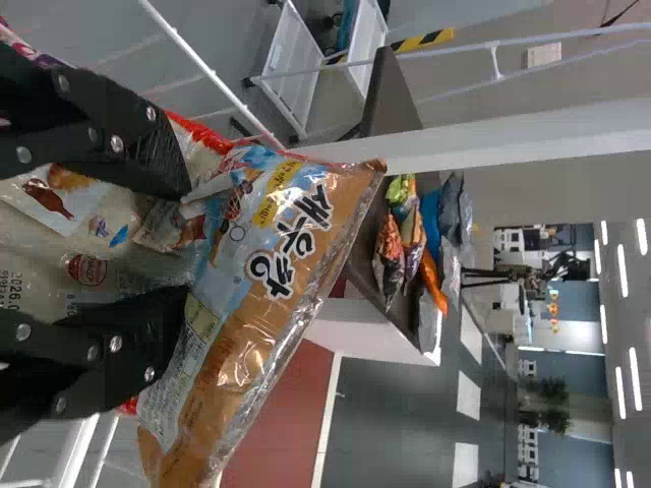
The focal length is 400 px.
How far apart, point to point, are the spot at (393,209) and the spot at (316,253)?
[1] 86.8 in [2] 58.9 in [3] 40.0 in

3

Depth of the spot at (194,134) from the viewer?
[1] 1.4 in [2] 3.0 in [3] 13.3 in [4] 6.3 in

4

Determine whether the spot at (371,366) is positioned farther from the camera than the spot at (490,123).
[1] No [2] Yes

2

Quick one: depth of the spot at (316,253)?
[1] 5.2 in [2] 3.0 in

1

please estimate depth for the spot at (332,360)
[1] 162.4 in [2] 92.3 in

2

